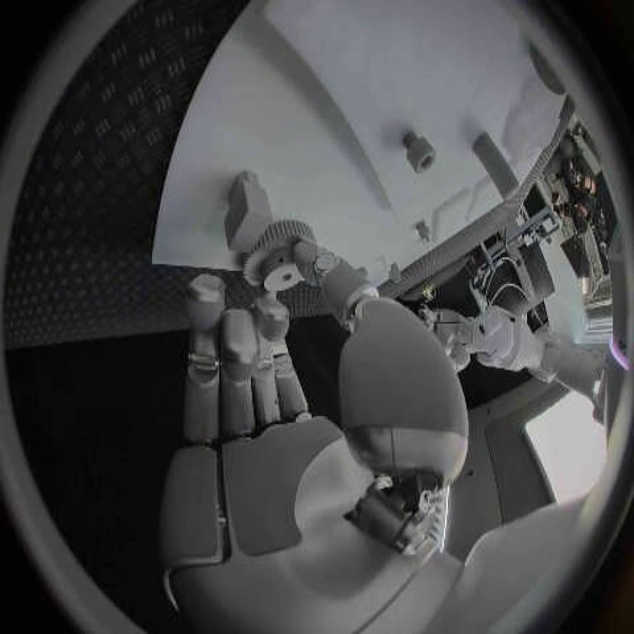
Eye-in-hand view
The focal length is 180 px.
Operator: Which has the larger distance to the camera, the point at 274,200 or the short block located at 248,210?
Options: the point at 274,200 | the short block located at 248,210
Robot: the point at 274,200
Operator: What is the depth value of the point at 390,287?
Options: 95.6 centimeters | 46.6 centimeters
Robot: 46.6 centimeters
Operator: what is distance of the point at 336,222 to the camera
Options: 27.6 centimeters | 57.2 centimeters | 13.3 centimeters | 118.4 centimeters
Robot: 13.3 centimeters
